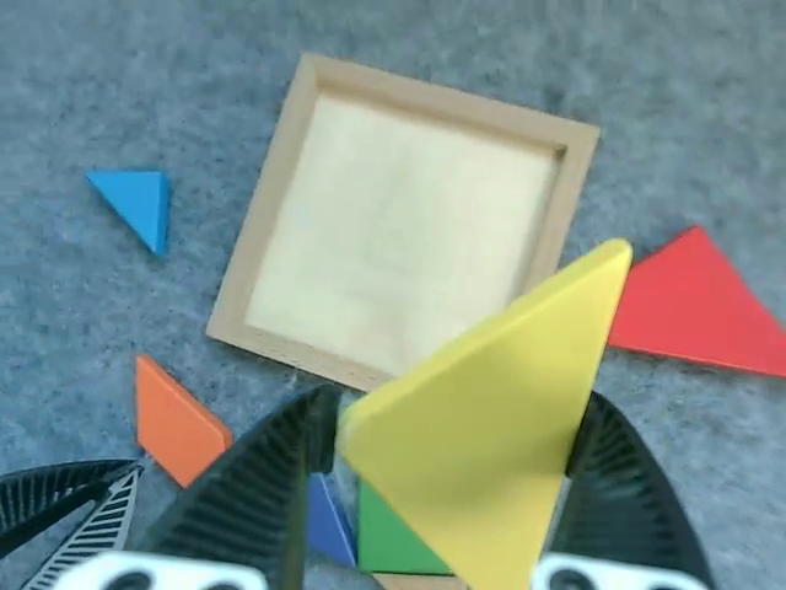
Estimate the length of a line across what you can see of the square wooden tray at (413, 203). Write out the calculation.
True size ~ 12.1 cm
Edges: (351, 385), (453, 90)
Apparent size = sqrt((453 - 351)**2 + (385 - 90)**2) = 312 px
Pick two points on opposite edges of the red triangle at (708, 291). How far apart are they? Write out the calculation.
True size ~ 4.2 cm
Edges: (696, 362), (717, 247)
Apparent size = sqrt((717 - 696)**2 + (362 - 247)**2) = 117 px
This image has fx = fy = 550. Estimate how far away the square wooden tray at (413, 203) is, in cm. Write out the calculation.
Depth = focal length * true size / apparent size = 550 * 12.1 / 312 = 21.3 cm
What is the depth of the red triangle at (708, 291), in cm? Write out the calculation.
Depth = focal length * true size / apparent size = 550 * 4.2 / 117 = 19.7 cm
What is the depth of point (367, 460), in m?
0.11
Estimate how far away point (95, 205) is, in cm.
23.8
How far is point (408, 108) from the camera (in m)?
0.22
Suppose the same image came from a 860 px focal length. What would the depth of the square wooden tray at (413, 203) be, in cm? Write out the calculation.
Depth = focal length * true size / apparent size = 860 * 12.1 / 312 = 33.4 cm
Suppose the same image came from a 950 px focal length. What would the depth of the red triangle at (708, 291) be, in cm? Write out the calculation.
Depth = focal length * true size / apparent size = 950 * 4.2 / 117 = 34.1 cm
